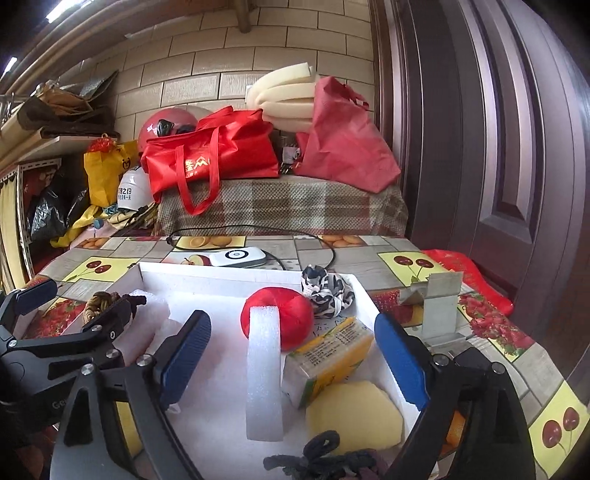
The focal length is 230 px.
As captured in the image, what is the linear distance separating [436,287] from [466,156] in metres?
0.594

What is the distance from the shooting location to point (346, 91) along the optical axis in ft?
1.867

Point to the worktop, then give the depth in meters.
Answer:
[369, 255], 0.418 meters

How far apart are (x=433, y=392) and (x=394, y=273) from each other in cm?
33.3

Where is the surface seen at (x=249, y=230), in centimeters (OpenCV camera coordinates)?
(-11.6, -5.4, 60.6)

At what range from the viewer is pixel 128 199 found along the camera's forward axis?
60.9 cm

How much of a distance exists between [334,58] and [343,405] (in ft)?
3.629

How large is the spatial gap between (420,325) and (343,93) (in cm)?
64.3

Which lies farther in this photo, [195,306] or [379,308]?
[379,308]

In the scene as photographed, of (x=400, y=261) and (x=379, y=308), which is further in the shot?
(x=400, y=261)

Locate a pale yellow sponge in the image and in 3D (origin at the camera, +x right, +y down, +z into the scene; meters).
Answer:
(354, 417), at (0.040, 0.107, 0.113)

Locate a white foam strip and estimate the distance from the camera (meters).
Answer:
(264,373), 0.113 meters

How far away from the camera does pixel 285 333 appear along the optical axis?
0.586ft

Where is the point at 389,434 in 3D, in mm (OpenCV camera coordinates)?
(62, 119, 101)

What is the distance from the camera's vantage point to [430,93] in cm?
46.4

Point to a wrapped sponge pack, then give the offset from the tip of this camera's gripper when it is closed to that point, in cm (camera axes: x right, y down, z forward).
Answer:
(328, 358), offset (2.3, 3.4, 0.7)

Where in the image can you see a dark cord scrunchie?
(317,458)

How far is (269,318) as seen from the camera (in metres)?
0.139

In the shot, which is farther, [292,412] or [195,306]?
[195,306]

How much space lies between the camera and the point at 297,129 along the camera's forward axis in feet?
2.121

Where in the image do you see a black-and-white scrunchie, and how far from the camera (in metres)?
(326, 290), 0.241 metres

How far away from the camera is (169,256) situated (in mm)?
398

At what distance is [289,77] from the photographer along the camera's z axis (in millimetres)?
512
